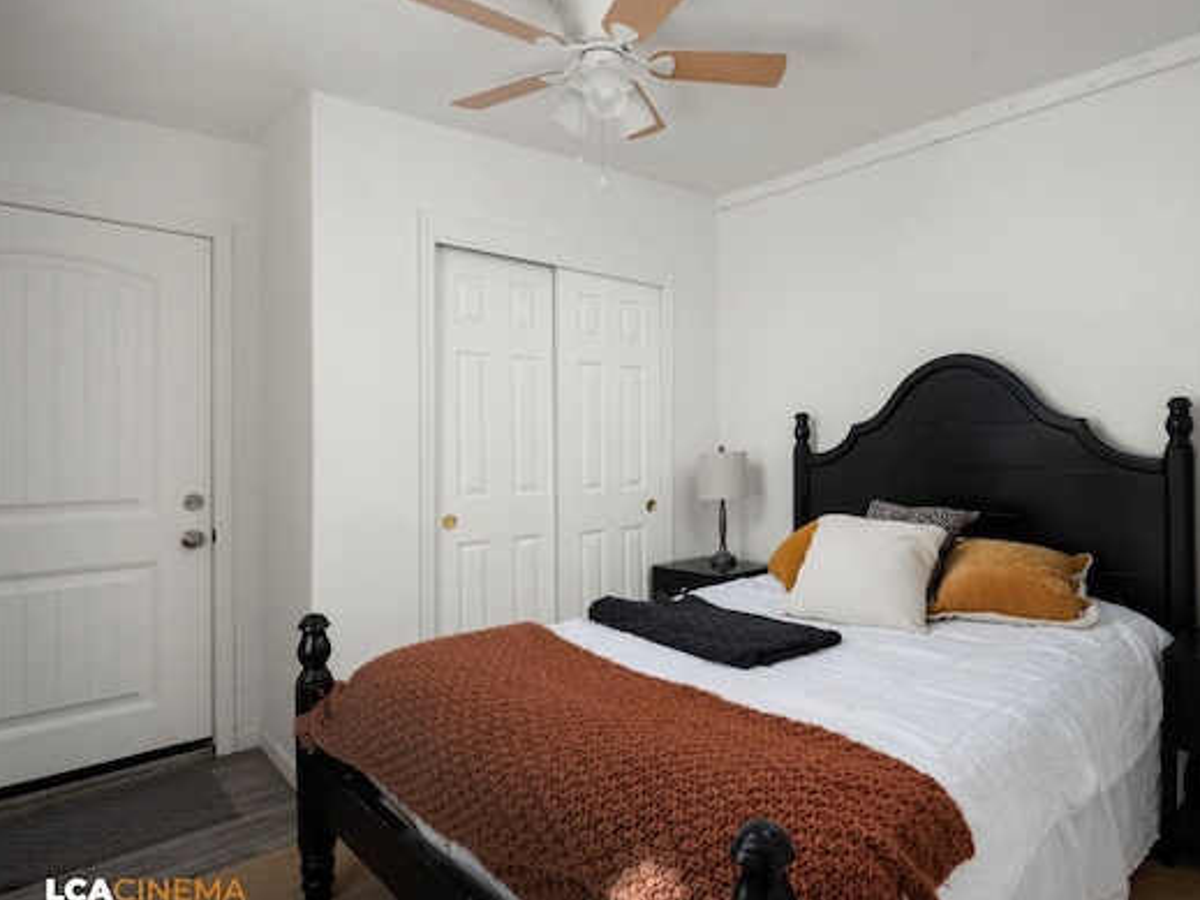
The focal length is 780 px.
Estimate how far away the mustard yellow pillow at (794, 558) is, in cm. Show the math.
Endpoints: (813, 520), (786, 589)
True size ≈ 29.0 cm
Apparent size = √((813 − 786)² + (589 − 520)²) = 74 px
Depth = focal length × true size / apparent size = 780 × 29.0 / 74 = 305.7 cm
